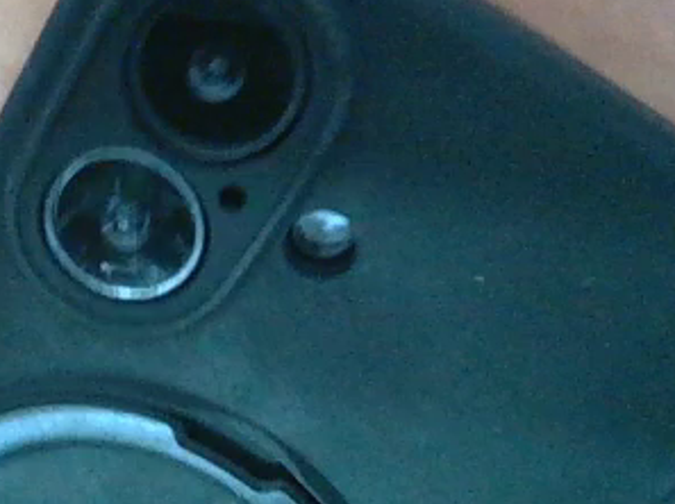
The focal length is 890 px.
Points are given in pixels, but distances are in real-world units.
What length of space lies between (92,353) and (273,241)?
0.91 inches

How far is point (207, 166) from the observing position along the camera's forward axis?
0.081 metres

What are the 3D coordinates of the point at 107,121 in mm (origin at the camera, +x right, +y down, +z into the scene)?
(-21, -12, 80)

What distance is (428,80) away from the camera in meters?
0.078

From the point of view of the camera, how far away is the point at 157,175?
0.268 ft

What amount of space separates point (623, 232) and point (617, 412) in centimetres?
1.8

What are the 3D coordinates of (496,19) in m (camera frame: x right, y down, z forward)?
(0.014, -0.021, 0.080)

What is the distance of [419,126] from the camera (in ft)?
0.260

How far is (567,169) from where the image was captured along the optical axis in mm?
81

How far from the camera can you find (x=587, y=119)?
0.260 ft

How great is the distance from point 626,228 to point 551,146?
10mm

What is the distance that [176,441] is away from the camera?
94 millimetres

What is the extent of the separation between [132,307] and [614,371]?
0.046 metres

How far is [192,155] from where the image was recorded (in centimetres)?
8.1

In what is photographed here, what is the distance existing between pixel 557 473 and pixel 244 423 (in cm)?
3.1

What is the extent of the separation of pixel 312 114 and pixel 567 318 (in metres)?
0.030

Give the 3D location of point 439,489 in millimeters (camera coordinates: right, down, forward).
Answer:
(10, 24, 96)

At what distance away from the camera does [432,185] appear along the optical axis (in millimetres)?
81
